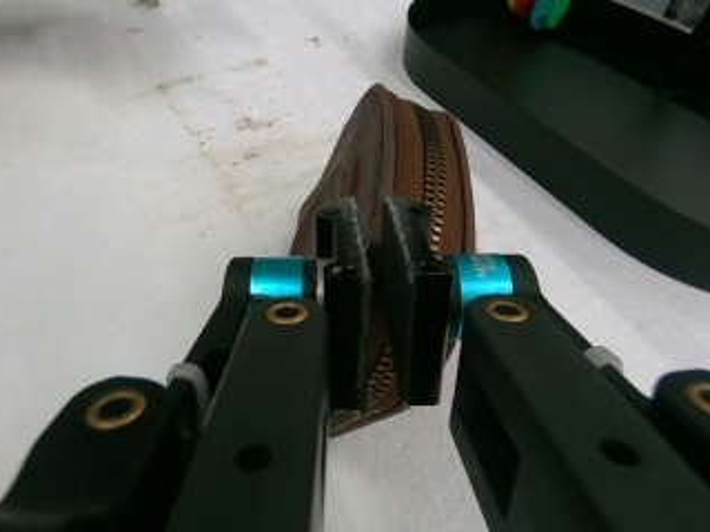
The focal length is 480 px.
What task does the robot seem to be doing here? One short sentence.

It seems to be picking up or placing a brown zippered pouch on a white surface.

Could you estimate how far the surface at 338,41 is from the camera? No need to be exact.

In camera coordinates, the surface at 338,41 has a depth of 35 cm.

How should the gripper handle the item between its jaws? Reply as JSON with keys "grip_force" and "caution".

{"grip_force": "gentle to moderate", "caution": "soft sides may deform, and avoid snagging the zipper"}

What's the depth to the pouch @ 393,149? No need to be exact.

The range from the camera to the pouch @ 393,149 is 14 cm.

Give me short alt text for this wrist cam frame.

Black gripper jaws at a brown zippered pouch beside a black tray

